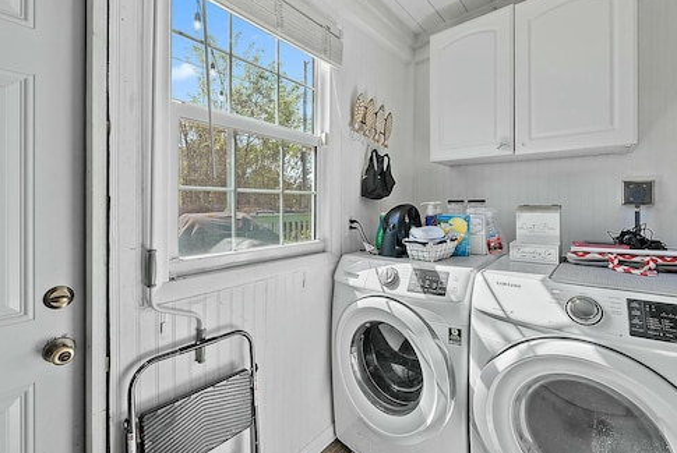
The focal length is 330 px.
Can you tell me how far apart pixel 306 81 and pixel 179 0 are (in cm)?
69

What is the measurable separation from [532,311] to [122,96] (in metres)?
1.51

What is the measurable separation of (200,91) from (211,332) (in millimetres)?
923

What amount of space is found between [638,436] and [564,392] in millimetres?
208

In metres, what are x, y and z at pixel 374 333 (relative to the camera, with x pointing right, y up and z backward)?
(0.19, -0.53, -1.72)

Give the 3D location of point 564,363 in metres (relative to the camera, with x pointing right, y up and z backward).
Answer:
(0.73, -0.44, -1.09)

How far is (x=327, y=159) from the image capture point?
1.78 metres

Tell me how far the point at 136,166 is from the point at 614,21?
6.51 ft

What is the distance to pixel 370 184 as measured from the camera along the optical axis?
2.00 metres

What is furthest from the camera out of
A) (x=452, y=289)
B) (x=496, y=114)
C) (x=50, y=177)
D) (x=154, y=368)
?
(x=496, y=114)

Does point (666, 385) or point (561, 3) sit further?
point (561, 3)

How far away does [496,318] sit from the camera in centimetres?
125

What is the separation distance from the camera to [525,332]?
1.18 m

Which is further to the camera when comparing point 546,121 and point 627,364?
point 546,121

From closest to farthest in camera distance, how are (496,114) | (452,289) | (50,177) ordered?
1. (50,177)
2. (452,289)
3. (496,114)

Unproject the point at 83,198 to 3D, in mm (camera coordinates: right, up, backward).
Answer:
(-747, 87, -986)

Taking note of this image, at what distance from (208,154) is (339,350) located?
112 centimetres

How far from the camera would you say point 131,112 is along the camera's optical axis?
1032 millimetres

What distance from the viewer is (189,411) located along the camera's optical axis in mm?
1194

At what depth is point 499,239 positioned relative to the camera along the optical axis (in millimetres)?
1894

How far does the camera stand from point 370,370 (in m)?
1.74

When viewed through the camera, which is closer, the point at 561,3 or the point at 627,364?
the point at 627,364

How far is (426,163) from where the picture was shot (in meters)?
2.39
